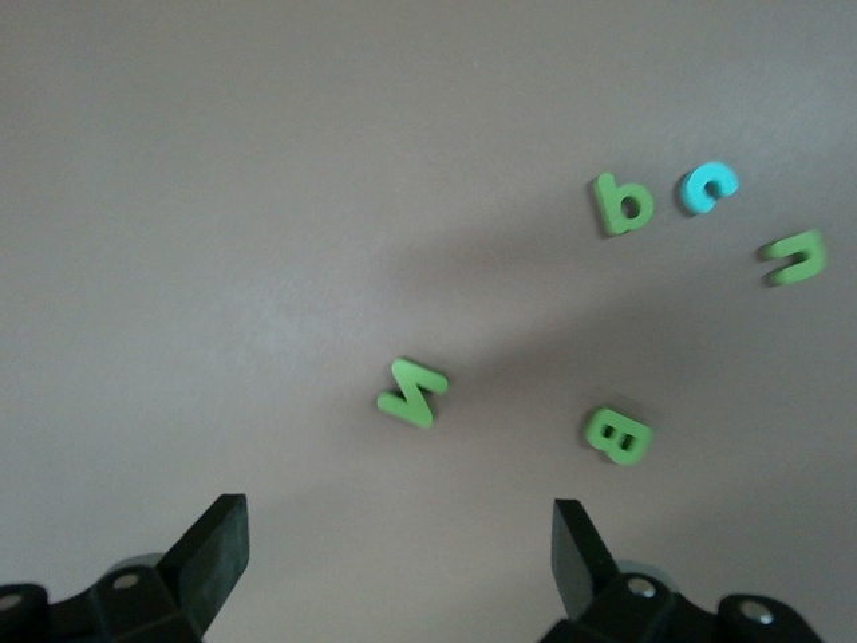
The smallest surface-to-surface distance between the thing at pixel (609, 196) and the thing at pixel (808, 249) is 2.7 inches.
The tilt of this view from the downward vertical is 5°.
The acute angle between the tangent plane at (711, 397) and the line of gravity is 90°.
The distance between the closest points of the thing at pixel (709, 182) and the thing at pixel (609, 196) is 0.6 inches.
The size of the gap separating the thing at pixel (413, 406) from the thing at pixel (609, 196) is 4.8 inches.
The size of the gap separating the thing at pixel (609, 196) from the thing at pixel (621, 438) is 3.9 inches.
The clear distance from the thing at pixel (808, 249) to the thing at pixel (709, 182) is 1.5 inches.
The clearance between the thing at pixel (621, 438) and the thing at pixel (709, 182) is 4.7 inches.
